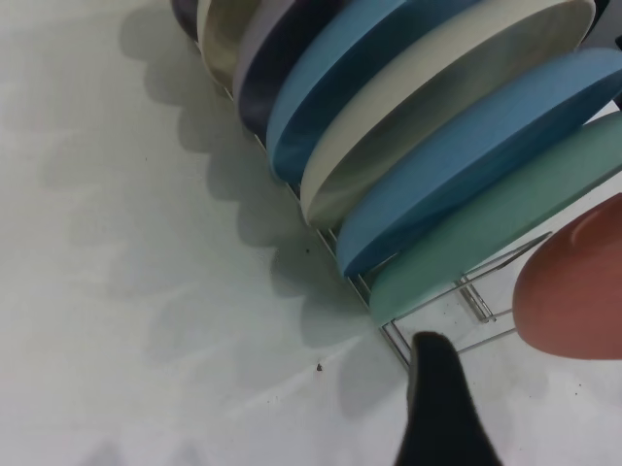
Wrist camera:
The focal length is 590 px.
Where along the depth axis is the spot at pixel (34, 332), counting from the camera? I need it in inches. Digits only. 12
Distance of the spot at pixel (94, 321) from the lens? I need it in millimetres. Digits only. 326
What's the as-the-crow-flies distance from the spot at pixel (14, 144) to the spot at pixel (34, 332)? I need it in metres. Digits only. 0.11
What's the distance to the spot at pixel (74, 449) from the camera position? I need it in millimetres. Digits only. 300
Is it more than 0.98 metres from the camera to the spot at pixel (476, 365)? nope
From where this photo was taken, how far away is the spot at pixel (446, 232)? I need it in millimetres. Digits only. 298
